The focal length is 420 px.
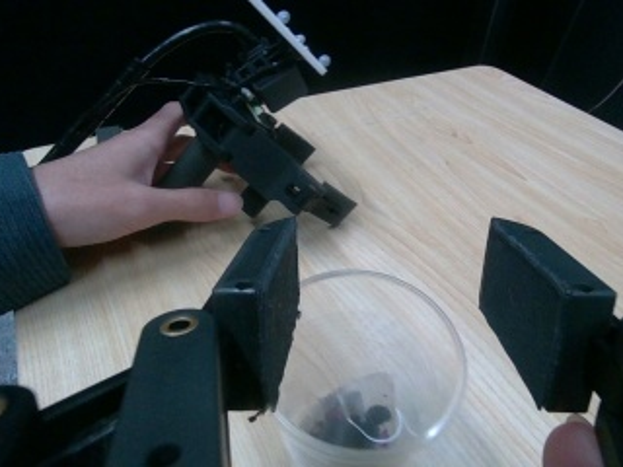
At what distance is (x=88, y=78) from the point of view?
0.919m

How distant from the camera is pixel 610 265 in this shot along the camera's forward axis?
11.75 inches

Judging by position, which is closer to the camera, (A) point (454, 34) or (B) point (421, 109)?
(B) point (421, 109)

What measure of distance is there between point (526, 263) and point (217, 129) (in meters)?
0.220

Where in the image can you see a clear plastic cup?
[405, 337]

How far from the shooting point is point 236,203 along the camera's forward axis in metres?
0.290

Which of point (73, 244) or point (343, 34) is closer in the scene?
point (73, 244)

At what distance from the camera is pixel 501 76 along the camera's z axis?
1.873 ft

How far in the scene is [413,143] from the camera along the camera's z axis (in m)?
0.423

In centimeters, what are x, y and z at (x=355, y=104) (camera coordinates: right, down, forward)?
(5.1, -14.9, 48.3)

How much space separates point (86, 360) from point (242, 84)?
18.0cm

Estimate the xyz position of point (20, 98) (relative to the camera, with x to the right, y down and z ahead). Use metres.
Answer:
(-0.570, -0.266, 0.881)

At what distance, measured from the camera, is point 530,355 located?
3.15 inches

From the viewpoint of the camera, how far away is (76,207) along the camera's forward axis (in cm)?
24.6

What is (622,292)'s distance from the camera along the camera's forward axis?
279 millimetres

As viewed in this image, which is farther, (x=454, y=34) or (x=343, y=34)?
(x=454, y=34)

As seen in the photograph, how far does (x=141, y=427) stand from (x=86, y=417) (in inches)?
0.83

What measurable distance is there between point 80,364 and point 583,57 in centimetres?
161.6
